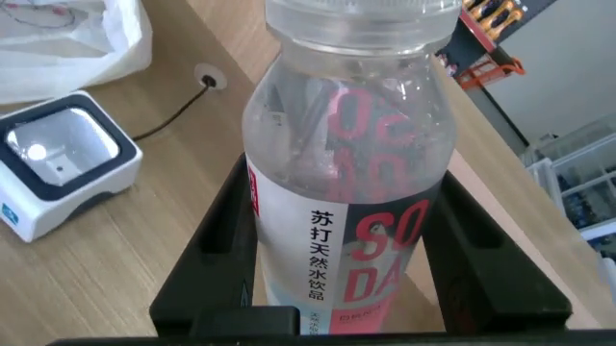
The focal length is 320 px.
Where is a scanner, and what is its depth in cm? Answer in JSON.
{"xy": [63, 158], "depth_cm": 27.6}
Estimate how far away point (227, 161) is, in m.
0.46
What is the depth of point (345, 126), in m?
0.07
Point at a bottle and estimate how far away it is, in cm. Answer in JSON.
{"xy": [351, 192], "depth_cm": 7.6}
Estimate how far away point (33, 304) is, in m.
0.27
